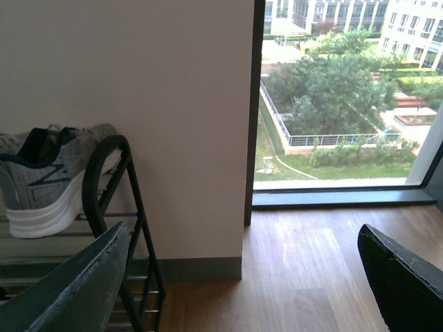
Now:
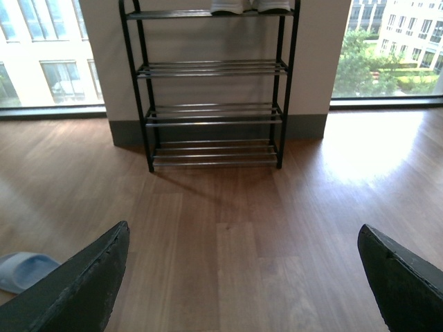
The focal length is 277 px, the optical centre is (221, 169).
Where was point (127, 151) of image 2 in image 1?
hidden
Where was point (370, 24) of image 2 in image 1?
[372, 22]
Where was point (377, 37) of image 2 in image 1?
[379, 36]
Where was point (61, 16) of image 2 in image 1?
hidden
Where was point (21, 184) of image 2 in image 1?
hidden
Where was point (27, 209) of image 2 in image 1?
hidden
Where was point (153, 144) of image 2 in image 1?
hidden
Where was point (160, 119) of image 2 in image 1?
hidden
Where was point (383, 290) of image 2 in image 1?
on the gripper
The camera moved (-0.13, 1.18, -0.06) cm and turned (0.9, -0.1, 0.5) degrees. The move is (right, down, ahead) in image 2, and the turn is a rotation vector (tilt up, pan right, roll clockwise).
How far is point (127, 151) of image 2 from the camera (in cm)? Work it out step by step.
Same point in image 1: hidden, so can't triangulate
Depth ≈ 114.5 cm
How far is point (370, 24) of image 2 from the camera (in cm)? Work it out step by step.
Same point in image 1: (372, 22)
Lens distortion: small
Corrected for the turn = (372, 22) rotated by (-0.9, 0.1, -0.5) degrees = (370, 26)
Parallax in y = 26 - 24 = 2 px, too small to triangulate
Depth ≈ 130.2 cm
